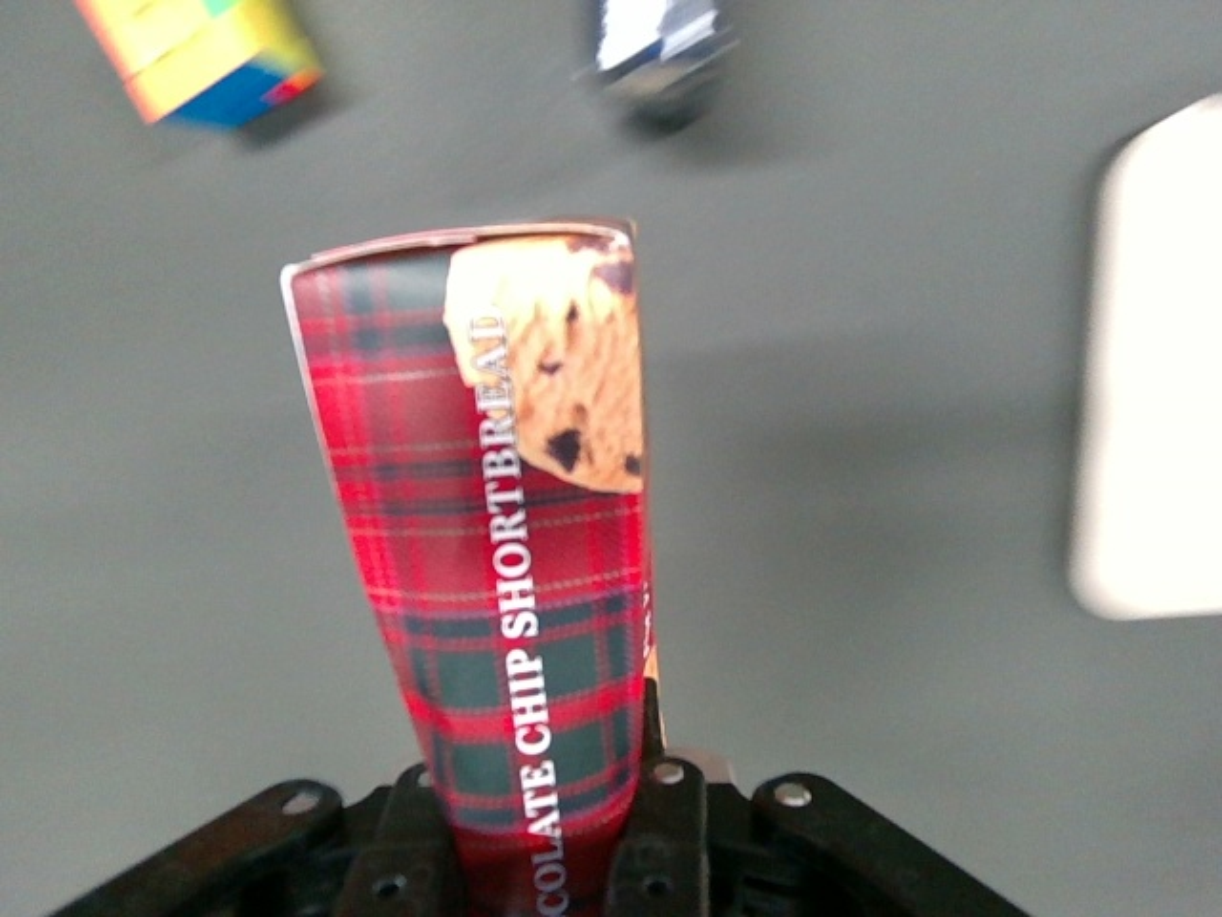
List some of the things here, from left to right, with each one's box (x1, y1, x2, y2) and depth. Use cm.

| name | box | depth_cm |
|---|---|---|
| colorful puzzle cube | [76, 0, 321, 128] | 31.7 |
| white rectangular object | [1069, 96, 1222, 619] | 40.2 |

